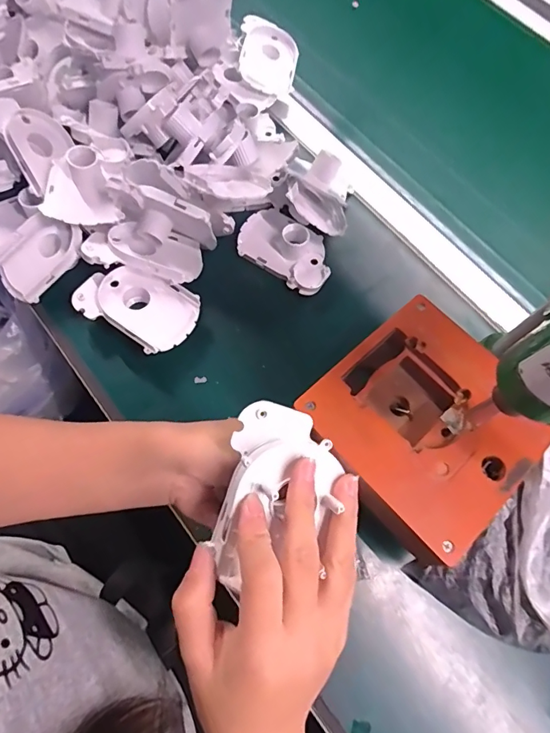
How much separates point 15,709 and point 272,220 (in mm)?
422

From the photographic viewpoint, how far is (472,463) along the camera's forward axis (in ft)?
1.05

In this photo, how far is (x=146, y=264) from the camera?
0.40 m

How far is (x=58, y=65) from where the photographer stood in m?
0.48

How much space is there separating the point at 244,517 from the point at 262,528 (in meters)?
0.01

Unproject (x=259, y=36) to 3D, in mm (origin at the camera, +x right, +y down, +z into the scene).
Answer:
(-18, -378, 512)

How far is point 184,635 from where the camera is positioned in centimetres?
21.4

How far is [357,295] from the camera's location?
45.1 cm

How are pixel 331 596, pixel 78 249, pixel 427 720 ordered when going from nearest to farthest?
pixel 331 596 < pixel 427 720 < pixel 78 249

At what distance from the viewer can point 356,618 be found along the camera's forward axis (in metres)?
0.35

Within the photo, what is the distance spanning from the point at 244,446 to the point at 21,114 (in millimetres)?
389

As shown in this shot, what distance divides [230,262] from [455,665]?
389 millimetres

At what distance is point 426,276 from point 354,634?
1.133 feet

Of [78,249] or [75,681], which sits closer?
[75,681]

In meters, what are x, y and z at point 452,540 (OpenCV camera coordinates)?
(0.119, 0.117, 0.300)

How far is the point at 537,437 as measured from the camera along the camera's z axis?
330 mm

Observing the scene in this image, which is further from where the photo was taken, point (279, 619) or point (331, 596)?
point (331, 596)

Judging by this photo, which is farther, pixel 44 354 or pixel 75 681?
pixel 44 354

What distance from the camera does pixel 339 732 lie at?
0.31m

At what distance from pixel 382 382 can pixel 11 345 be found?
1.288 feet

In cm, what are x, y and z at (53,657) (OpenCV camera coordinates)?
(-12.6, 16.6, 25.4)

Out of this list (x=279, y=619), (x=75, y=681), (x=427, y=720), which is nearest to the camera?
(x=279, y=619)

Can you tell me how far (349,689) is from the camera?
32.5 cm
